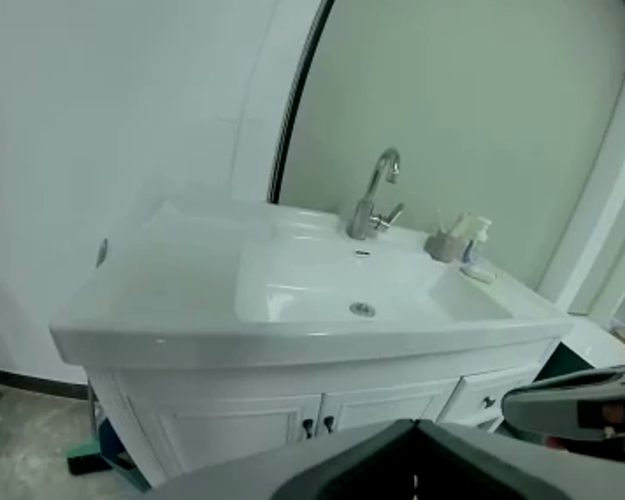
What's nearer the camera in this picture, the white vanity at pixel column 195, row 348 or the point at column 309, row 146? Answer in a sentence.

In the depth comparison of the white vanity at pixel column 195, row 348 and the point at column 309, row 146, the closer one is the white vanity at pixel column 195, row 348.

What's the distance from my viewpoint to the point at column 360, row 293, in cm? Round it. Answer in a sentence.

The point at column 360, row 293 lies at roughly 72cm from the camera.

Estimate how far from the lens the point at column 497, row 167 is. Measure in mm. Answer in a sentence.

From where the picture was taken, the point at column 497, row 167 is about 925mm away.

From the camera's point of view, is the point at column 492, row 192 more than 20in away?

yep

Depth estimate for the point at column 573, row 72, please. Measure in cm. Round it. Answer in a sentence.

The z-distance from the camera to the point at column 573, row 72 is 77cm.

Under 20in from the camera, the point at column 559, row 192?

nope

